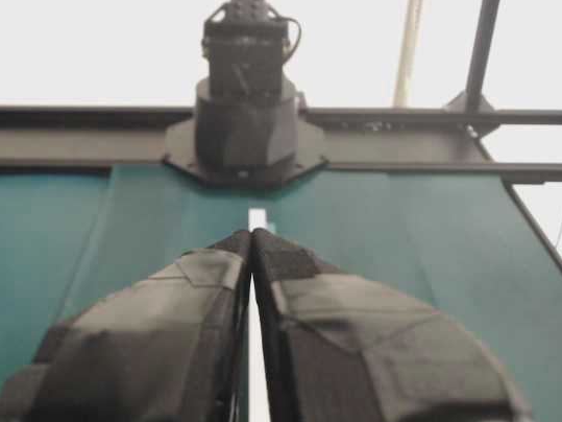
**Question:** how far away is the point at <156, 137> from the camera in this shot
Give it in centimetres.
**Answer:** 83.5 cm

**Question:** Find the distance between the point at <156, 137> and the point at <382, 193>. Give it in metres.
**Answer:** 0.303 m

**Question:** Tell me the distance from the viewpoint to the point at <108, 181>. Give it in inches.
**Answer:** 28.4 in

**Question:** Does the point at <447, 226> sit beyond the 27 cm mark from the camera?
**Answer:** yes

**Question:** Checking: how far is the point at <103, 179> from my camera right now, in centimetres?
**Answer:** 72.2 cm

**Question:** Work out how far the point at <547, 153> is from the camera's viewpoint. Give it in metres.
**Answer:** 0.964 m

